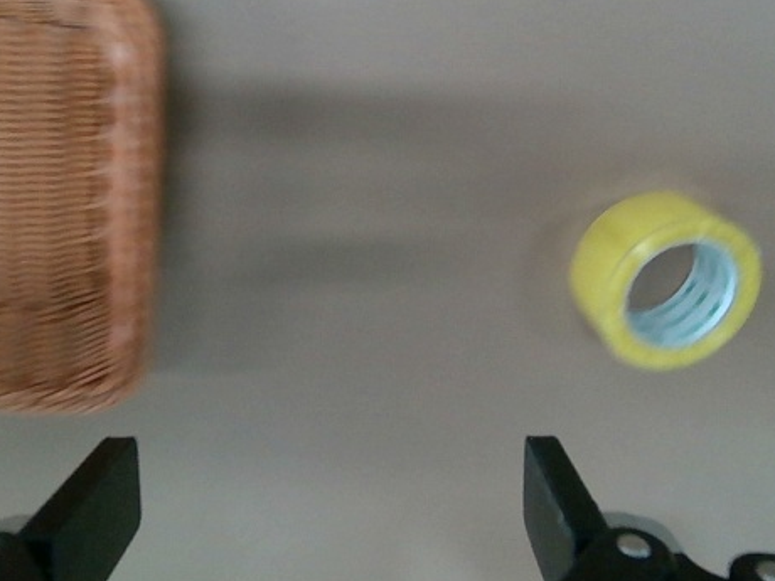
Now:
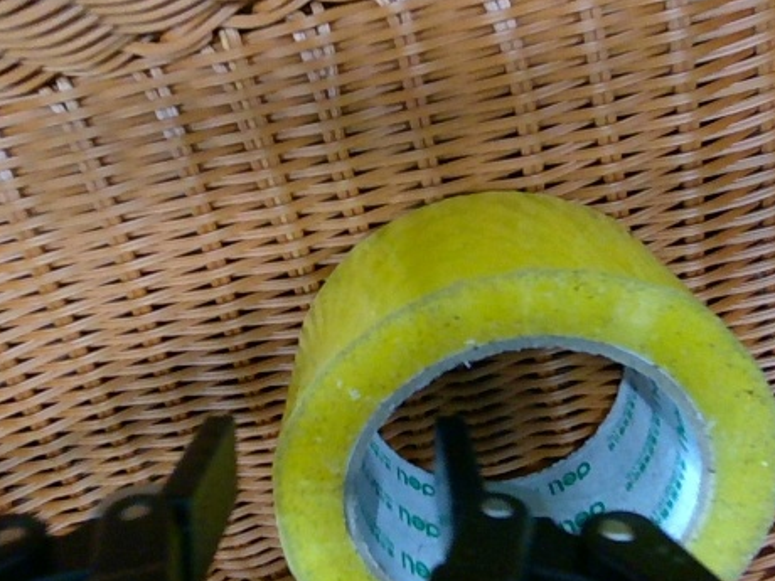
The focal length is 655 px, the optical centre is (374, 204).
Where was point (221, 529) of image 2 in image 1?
on the gripper
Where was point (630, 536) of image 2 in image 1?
on the gripper
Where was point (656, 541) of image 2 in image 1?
on the gripper
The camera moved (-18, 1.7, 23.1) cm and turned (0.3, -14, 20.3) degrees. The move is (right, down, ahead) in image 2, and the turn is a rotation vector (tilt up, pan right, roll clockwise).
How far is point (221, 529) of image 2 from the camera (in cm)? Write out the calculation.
Same point in image 1: it moves with the camera, so can't triangulate
Depth by eye: about 14.6 cm
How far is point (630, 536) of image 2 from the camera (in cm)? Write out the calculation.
Same point in image 1: it moves with the camera, so can't triangulate
Depth by eye: about 10.4 cm
